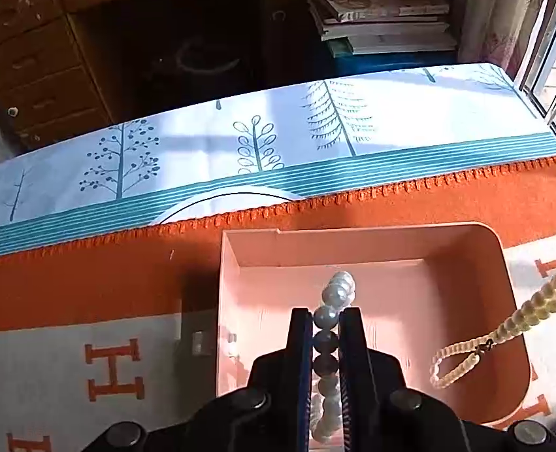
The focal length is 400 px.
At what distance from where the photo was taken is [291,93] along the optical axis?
0.386m

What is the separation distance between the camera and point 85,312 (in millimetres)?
278

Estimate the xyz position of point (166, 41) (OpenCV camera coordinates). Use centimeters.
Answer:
(-38.5, -60.9, 120.9)

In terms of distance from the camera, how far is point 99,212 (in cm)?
32.9

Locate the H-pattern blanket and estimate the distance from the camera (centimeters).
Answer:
[111,365], 25.6 centimeters

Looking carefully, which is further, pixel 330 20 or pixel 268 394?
pixel 330 20

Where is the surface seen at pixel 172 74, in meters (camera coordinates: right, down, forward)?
(-0.326, -0.453, 1.131)

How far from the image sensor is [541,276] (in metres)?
0.257

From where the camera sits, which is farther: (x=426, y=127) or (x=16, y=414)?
(x=426, y=127)

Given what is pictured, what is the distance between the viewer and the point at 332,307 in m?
0.123

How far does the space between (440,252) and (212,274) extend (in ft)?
0.535

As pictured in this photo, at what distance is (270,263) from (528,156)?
0.848 feet

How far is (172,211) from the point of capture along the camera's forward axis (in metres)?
0.322

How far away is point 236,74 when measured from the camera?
113.8cm

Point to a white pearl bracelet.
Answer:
(341, 284)

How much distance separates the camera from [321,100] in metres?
0.377

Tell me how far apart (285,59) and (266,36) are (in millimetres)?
86

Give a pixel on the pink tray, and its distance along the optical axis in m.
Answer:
(490,248), 0.234 m

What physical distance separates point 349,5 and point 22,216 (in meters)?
0.639

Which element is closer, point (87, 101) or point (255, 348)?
point (255, 348)
